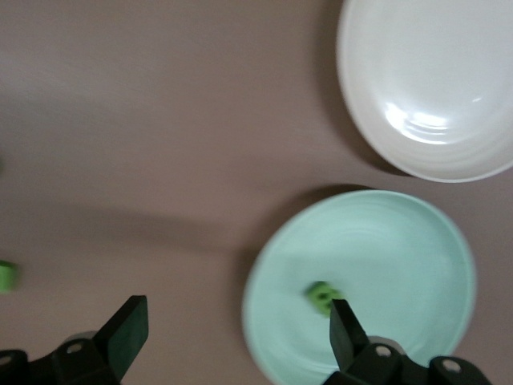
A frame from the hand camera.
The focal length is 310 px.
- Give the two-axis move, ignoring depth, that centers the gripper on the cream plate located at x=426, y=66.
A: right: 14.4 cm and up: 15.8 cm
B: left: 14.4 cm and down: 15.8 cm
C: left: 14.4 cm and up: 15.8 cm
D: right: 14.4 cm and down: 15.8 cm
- A
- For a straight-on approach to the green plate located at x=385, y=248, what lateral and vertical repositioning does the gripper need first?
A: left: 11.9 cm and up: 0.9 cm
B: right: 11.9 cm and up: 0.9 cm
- B
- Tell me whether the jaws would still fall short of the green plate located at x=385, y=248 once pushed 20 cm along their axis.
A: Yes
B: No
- B
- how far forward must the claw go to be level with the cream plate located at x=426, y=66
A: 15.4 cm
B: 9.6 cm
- B
